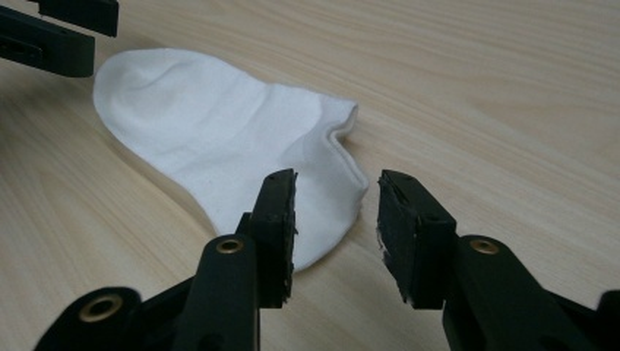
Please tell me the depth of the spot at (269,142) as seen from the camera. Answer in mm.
165 mm.
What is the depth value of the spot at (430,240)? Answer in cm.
7.0 cm.
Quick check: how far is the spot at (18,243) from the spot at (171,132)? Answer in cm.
9.7 cm.
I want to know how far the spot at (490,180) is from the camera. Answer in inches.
5.9 in.
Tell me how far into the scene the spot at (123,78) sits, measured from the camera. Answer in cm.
20.2 cm.
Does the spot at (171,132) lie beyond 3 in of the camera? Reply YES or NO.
YES.
